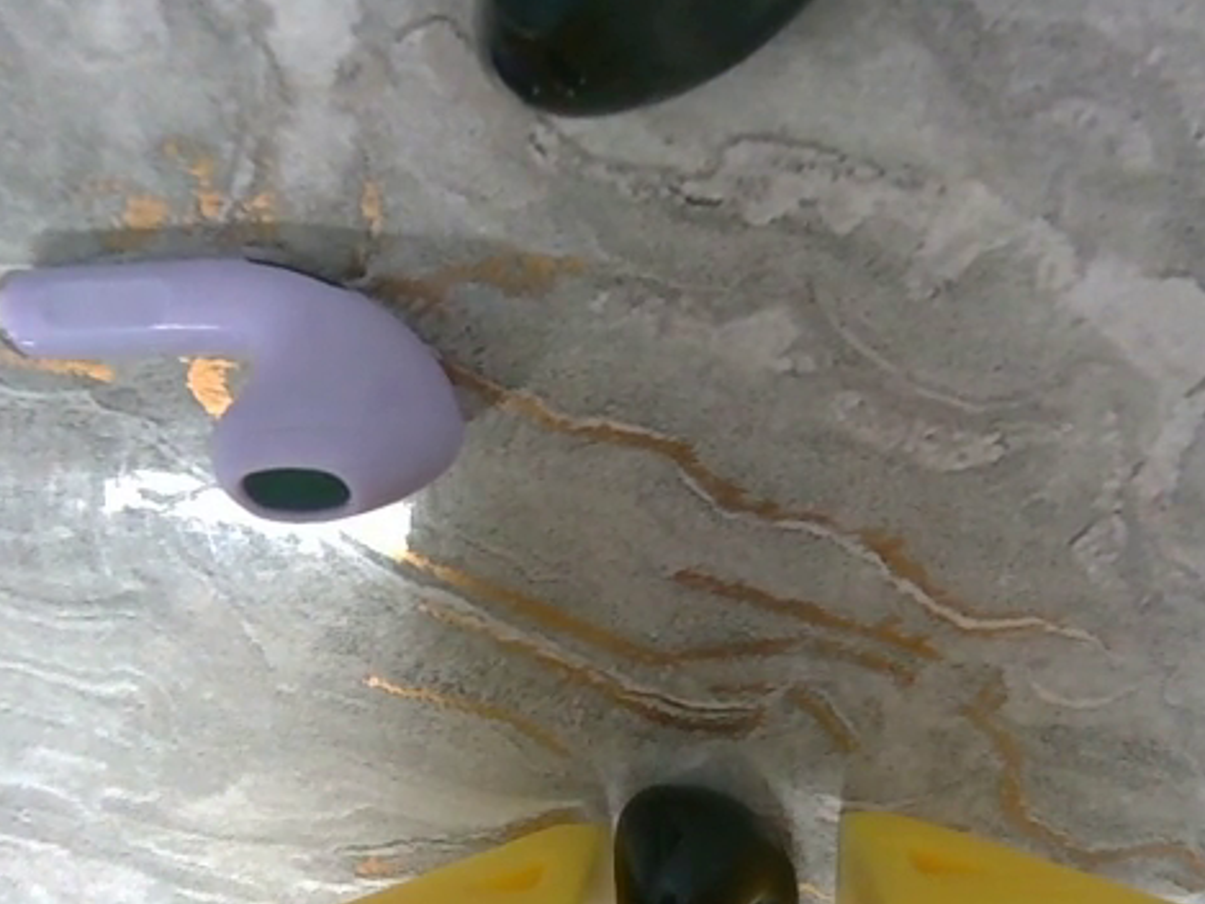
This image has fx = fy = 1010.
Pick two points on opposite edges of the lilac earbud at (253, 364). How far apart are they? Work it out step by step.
True size ≈ 2.7 cm
Edge pixels: (110, 265), (426, 485)
Apparent size = sqrt((426 - 110)^2 + (485 - 265)^2) = 385 px
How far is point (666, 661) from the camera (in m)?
0.084
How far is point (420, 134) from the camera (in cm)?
6.7
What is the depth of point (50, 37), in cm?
6.4
